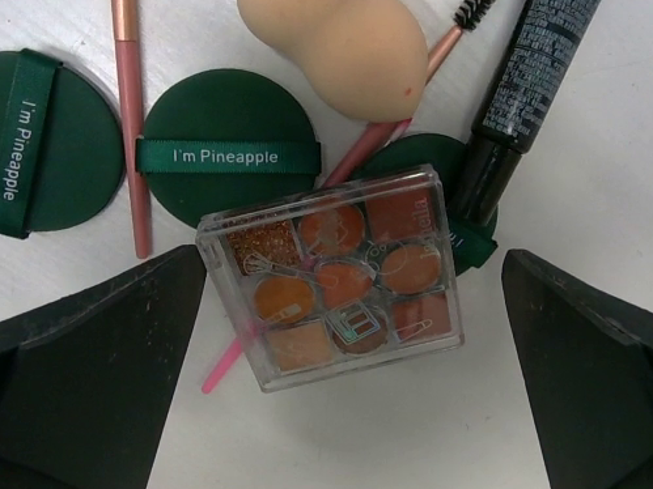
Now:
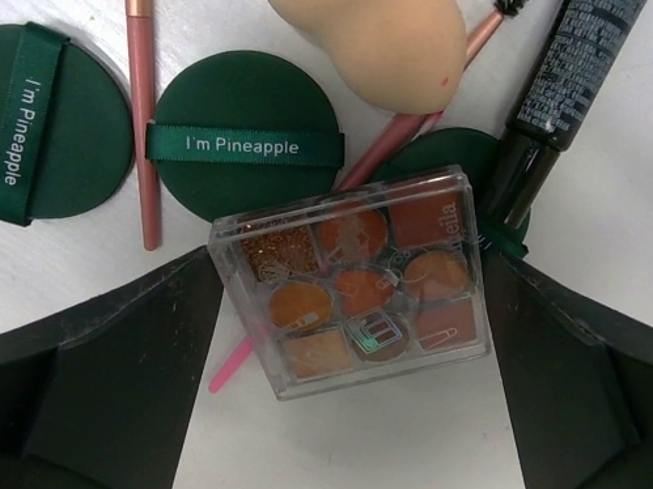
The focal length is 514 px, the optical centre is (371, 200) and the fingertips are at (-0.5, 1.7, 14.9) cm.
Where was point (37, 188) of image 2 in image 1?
[34, 203]
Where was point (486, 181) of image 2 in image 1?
[455, 181]
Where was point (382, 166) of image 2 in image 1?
[357, 171]
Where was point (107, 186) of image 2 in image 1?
[100, 199]
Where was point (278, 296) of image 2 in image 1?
[262, 288]
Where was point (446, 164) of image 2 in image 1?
[418, 163]
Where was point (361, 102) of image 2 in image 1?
[335, 113]
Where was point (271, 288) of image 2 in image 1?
[256, 280]
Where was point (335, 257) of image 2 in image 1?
[315, 250]
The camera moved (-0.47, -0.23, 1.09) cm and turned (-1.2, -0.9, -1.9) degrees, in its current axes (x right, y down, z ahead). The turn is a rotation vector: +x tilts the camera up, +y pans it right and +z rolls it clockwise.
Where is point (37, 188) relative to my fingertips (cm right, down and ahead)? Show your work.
Match in image 1: (34, 203)
Lens distortion: small
Without the rotation = (34, 203) rotated by (1.2, 0.9, 1.9) degrees = (46, 181)
Disparity in x = 46 - 37 = 9 px, too small to triangulate
Estimated depth ≈ 14.0 cm
Right of the camera = (x - centre x) * depth / focal length = (37 - 371) * 14.0 / 514 = -9.1 cm
Down from the camera = (y - centre y) * depth / focal length = (188 - 200) * 14.0 / 514 = -0.3 cm
Offset = (right, down, depth) - fingertips = (-9.1, -0.3, 14.0) - (-0.5, 1.7, 14.9) = (-8.6, -2.0, -0.9) cm
Between the fingers? no
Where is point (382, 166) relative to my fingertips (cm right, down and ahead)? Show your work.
Match in image 1: (357, 171)
Lens distortion: small
Without the rotation = (357, 171) rotated by (1.2, 0.9, 1.9) degrees = (366, 160)
Disparity in x = 366 - 382 = -16 px
Pixels from centre = 366 - 371 = -5 px
Depth = (focal length * move right - pixels from centre * move ahead) / disparity = (514 * (-0.47) - (-5) * 1.09) / (-16) = (-241.58 - (-5.45)) / (-16) = -236.13 / (-16) = 14.8 cm
Right of the camera = (x - centre x) * depth / focal length = (382 - 371) * 14.8 / 514 = 0.3 cm
Down from the camera = (y - centre y) * depth / focal length = (166 - 200) * 14.8 / 514 = -1.0 cm
Offset = (right, down, depth) - fingertips = (0.3, -1.0, 14.8) - (-0.5, 1.7, 14.9) = (0.8, -2.7, -0.1) cm
Between the fingers? no
